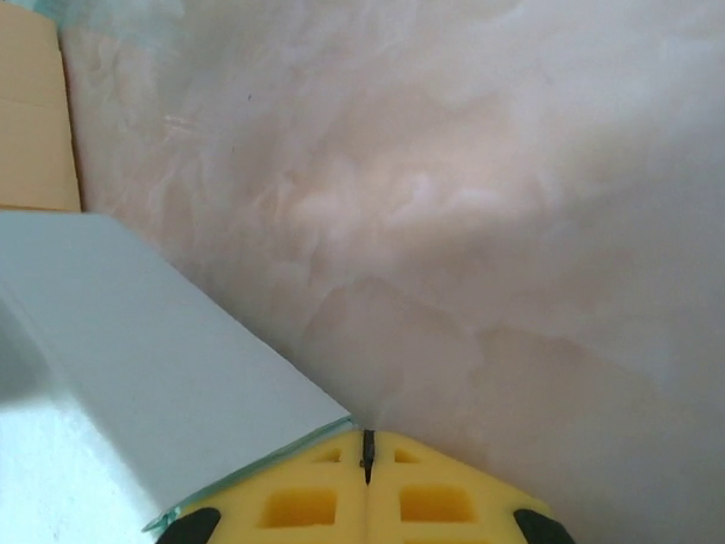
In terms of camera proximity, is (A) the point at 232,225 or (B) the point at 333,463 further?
(A) the point at 232,225

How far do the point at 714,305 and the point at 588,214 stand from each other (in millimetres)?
21

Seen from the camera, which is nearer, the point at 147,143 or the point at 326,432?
the point at 326,432

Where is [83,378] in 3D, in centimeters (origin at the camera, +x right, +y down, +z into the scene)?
(-4.7, 1.8, 7.7)

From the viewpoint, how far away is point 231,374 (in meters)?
0.091

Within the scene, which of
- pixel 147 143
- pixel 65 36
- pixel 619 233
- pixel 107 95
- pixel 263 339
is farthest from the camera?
pixel 65 36

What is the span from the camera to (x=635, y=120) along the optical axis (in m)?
0.067

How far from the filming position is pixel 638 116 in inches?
2.63

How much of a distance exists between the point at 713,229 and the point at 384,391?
0.064 metres

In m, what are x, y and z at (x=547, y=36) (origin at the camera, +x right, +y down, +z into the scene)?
(0.030, -0.038, 0.075)

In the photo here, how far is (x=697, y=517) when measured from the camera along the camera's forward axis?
62 millimetres

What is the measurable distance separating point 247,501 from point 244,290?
7.4 cm

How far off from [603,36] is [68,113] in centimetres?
23.5

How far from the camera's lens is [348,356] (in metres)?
0.105

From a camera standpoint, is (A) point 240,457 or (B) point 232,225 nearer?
(A) point 240,457

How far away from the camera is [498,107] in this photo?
0.081m

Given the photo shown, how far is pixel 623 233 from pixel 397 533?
0.052m

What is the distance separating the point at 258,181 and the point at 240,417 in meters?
0.067

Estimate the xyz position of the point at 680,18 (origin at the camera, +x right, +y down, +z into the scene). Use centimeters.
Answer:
(4.3, -3.5, 6.3)

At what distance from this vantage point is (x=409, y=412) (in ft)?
0.310

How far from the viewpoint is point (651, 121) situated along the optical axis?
0.066 metres

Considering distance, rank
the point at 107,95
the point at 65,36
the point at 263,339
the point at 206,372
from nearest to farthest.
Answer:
the point at 206,372
the point at 263,339
the point at 107,95
the point at 65,36

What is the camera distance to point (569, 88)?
0.240 ft
